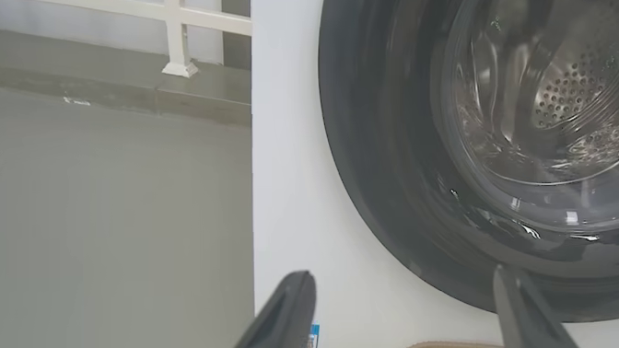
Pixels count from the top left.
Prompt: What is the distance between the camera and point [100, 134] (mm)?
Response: Around 1148 mm.

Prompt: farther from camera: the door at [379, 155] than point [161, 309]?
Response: No.

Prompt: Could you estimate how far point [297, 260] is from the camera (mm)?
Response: Around 483 mm.

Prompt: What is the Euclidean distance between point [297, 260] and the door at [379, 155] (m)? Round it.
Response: Around 0.16 m.

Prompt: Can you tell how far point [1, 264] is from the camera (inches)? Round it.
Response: Around 31 in.

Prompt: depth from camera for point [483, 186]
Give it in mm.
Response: Around 428 mm.

